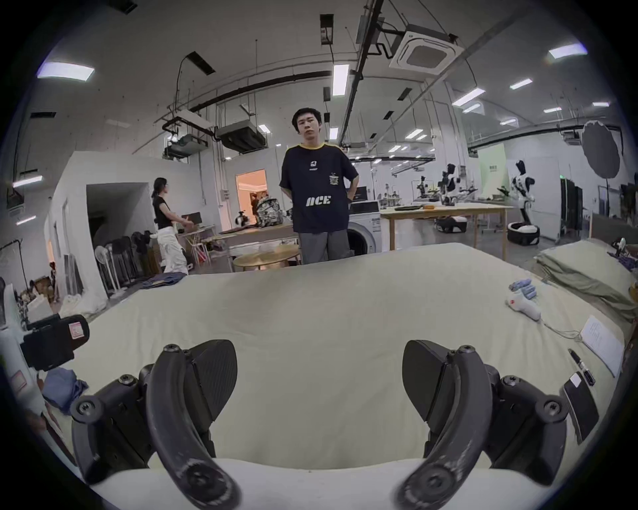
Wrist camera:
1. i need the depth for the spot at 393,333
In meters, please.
From the viewpoint of this photo, the spot at 393,333 is 0.395 m away.
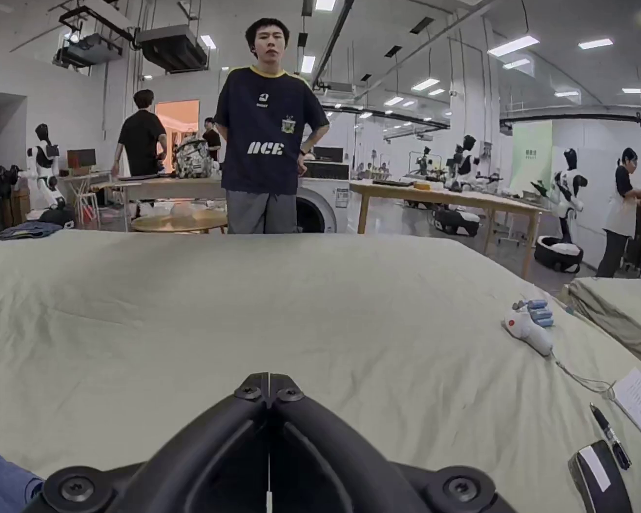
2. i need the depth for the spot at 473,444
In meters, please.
From the viewpoint of this photo, the spot at 473,444 is 0.239 m away.
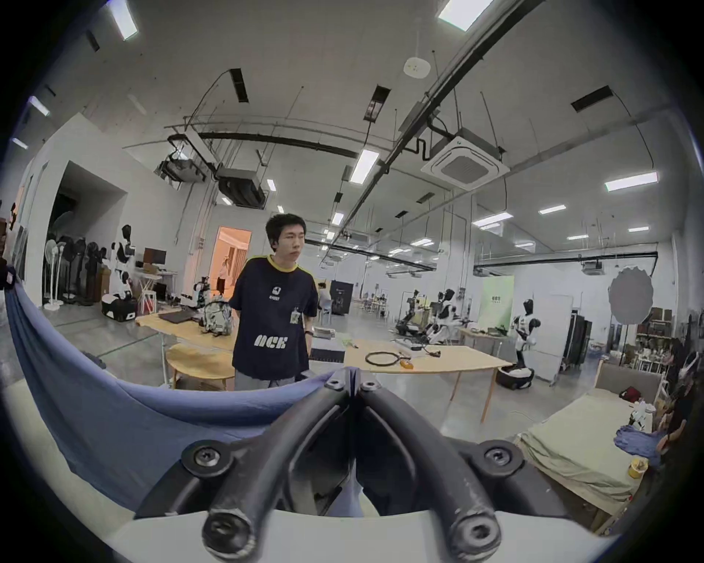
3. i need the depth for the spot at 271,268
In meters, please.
From the viewpoint of this photo, the spot at 271,268 is 1.045 m away.
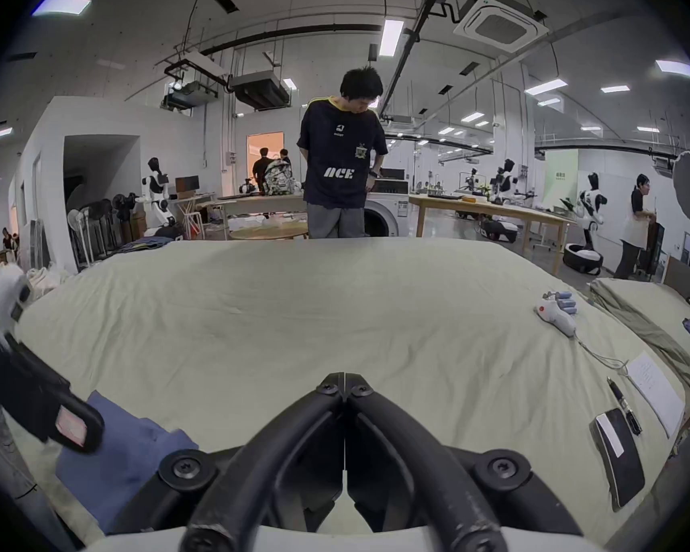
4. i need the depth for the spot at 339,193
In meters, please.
From the viewpoint of this photo, the spot at 339,193 is 1.217 m away.
